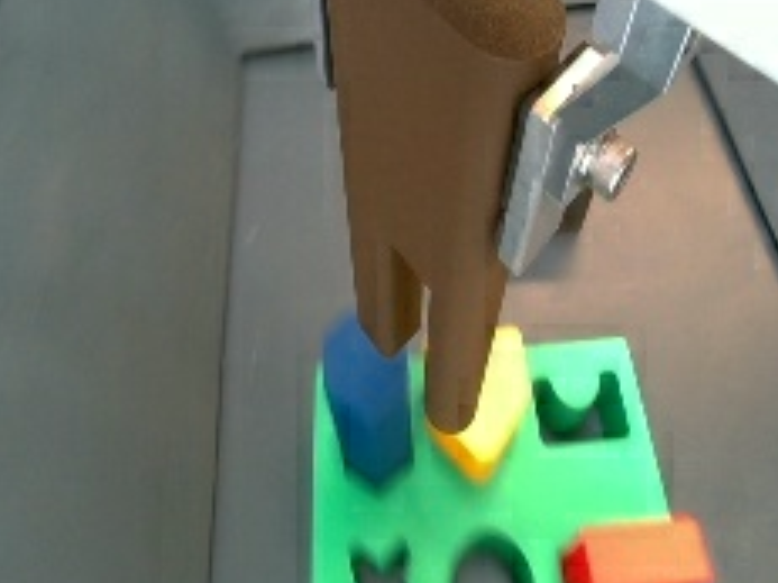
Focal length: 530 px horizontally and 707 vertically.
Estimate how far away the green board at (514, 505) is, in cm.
34.3
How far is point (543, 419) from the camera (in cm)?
40.6
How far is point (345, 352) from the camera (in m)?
0.282
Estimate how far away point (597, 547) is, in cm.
28.3
